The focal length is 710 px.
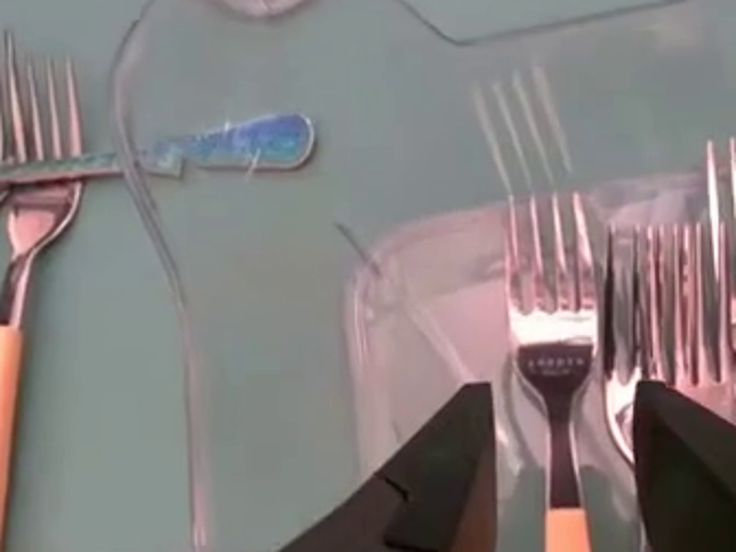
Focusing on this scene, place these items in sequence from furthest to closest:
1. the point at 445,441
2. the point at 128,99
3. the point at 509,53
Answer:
the point at 128,99 > the point at 509,53 > the point at 445,441

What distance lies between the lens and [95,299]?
24.2 cm

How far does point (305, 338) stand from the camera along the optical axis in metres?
0.219

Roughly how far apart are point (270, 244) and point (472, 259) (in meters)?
0.064

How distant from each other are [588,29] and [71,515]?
21.9cm

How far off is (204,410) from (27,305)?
7.2 cm

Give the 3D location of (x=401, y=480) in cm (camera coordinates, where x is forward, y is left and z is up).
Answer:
(7.3, -0.4, -2.1)

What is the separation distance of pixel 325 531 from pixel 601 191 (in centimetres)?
17.1

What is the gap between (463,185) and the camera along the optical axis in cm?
22.4

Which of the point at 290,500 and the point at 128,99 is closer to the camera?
the point at 290,500

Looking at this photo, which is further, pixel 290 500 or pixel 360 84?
pixel 360 84

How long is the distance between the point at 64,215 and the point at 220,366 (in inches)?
3.08

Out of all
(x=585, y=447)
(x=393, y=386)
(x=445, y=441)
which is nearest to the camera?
(x=445, y=441)

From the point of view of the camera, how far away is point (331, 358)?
215 mm

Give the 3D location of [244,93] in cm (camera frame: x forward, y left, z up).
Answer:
(25.6, 4.0, 6.2)

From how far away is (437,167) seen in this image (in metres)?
0.228

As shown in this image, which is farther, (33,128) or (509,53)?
(33,128)

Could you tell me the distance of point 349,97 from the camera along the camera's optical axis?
0.245 metres

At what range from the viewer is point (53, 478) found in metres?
0.224

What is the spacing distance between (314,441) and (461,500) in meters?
0.144

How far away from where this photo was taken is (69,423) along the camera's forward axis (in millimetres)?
229

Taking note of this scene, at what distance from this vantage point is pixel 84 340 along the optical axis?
23.7 cm

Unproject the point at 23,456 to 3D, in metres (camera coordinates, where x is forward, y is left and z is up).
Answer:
(0.229, 0.101, -0.054)
